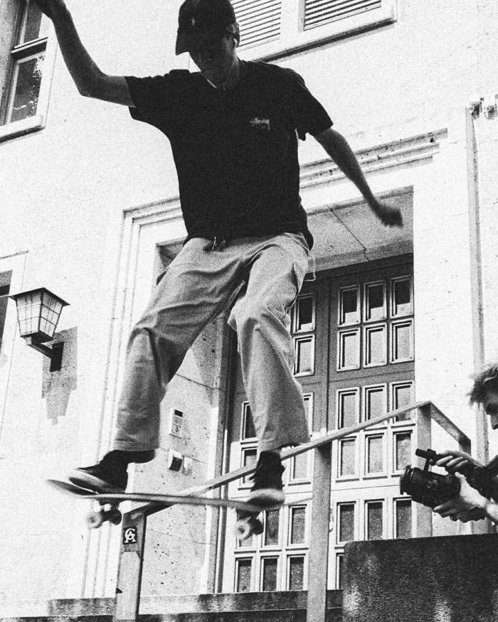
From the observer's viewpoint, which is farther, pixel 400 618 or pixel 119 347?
pixel 119 347

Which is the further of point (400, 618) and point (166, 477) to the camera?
point (166, 477)

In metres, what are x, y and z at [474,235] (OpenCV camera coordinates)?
(1.41, -0.47, 6.21)

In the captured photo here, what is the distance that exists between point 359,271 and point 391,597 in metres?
4.08

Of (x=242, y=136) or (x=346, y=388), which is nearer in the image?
(x=242, y=136)

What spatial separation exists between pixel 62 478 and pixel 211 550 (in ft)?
3.84

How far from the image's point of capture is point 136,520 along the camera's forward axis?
11.8 ft

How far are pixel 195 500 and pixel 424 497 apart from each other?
0.93 metres

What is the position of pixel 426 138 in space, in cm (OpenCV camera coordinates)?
(118, -114, 663)

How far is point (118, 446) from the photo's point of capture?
3363 mm

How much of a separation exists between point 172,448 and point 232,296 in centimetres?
366

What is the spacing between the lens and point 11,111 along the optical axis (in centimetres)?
929

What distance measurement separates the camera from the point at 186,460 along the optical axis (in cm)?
715

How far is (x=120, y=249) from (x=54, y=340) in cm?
86

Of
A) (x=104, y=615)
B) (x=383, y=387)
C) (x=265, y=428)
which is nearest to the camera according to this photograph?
(x=265, y=428)

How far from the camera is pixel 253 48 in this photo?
305 inches

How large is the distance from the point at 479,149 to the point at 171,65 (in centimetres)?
282

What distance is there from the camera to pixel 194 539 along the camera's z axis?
7019 millimetres

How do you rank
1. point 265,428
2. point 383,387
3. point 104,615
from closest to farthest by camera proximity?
point 265,428 → point 104,615 → point 383,387

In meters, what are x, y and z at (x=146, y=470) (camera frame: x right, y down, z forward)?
(-0.70, 1.10, 6.88)

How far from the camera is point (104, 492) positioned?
3331mm

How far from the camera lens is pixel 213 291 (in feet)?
11.6

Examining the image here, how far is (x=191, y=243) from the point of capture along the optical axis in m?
3.59
